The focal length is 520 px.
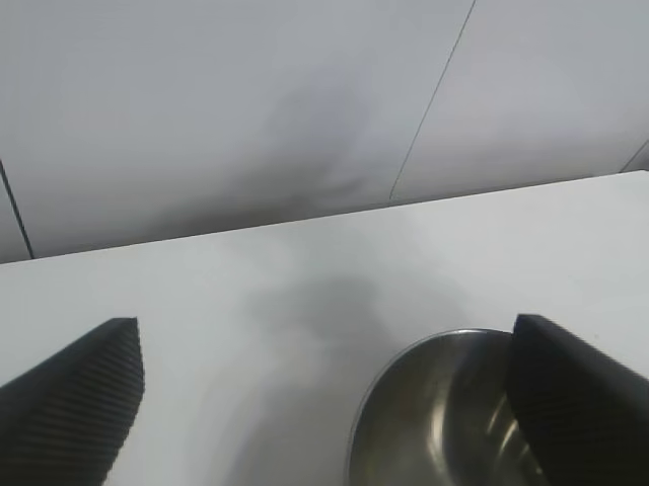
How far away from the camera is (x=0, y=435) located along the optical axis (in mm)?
74

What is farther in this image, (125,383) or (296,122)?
(296,122)

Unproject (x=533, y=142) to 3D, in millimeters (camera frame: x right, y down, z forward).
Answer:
(247, -106, 640)

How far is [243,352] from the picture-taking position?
0.408 meters

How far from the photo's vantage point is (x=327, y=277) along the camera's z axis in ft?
1.504

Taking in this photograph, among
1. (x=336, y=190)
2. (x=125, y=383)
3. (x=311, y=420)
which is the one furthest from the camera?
(x=336, y=190)

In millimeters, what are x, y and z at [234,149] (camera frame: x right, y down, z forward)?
(-90, -75, 489)

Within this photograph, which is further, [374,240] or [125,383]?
[374,240]

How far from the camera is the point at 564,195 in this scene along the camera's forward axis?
23.24 inches

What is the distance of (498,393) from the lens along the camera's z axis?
1.125 feet

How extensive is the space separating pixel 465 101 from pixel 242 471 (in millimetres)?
405

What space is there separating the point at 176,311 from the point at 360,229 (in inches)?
7.22

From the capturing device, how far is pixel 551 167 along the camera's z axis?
27.49 inches

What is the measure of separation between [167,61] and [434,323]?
30.0 cm

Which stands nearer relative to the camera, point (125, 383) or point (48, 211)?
point (125, 383)

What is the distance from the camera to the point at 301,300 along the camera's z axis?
1.446ft

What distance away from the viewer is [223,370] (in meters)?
0.400

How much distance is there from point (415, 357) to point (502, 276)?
204 millimetres

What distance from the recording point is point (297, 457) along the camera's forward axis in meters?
0.354

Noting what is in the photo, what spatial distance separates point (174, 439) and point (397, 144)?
0.358 meters

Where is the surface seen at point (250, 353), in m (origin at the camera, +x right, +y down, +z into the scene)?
(-0.062, 0.097, 0.407)

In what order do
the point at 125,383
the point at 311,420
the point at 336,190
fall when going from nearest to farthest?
the point at 125,383 < the point at 311,420 < the point at 336,190

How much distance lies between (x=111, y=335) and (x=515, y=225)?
49.4 cm
